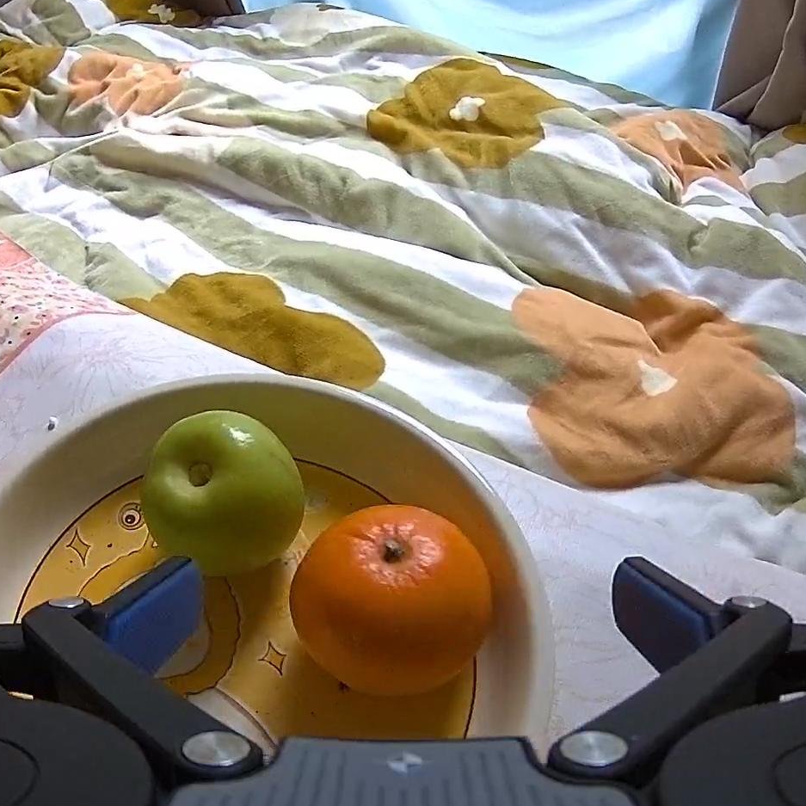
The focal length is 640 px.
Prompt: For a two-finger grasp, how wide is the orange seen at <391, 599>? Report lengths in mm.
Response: 56 millimeters, roughly.

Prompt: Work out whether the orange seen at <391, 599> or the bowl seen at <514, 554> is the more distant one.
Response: The more distant is the bowl.

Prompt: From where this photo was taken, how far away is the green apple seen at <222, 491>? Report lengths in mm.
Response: It's about 183 millimeters away.

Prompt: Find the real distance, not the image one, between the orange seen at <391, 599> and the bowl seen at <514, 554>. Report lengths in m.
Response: Around 0.046 meters.

